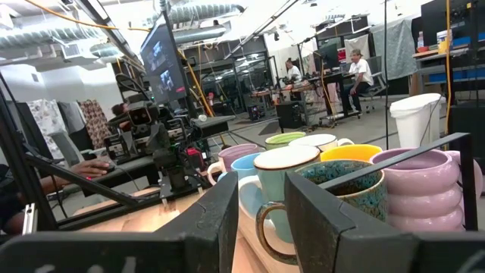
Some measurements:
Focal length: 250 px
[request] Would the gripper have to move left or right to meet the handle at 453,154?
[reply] Right
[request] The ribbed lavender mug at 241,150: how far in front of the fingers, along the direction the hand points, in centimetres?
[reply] 39.6 cm
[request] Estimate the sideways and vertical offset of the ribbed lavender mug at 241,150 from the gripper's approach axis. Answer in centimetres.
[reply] 1.0 cm left and 15.7 cm down
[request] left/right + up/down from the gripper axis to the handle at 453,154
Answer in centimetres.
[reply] 21.3 cm right and 5.0 cm down
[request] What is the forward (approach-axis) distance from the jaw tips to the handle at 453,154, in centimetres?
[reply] 13.9 cm
